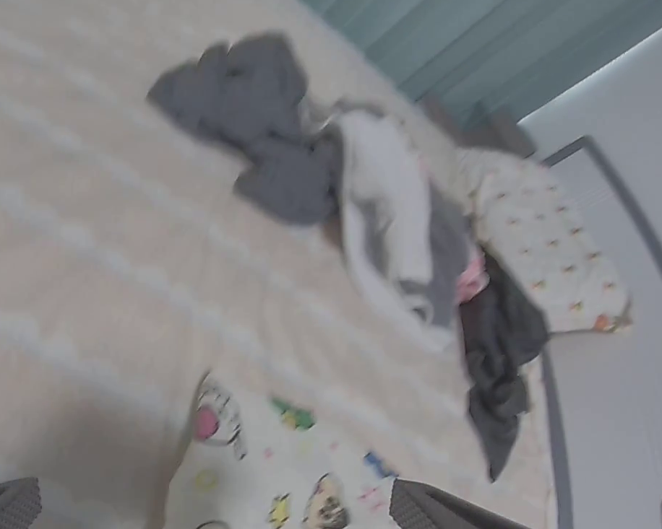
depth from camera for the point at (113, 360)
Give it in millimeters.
About 196 mm.
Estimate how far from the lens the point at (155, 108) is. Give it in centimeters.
About 32.8 cm.
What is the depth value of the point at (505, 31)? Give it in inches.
About 53.9 in.
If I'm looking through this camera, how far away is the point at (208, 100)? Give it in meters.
About 0.346 m.
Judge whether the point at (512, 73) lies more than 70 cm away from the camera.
Yep.
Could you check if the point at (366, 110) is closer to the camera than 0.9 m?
Yep.
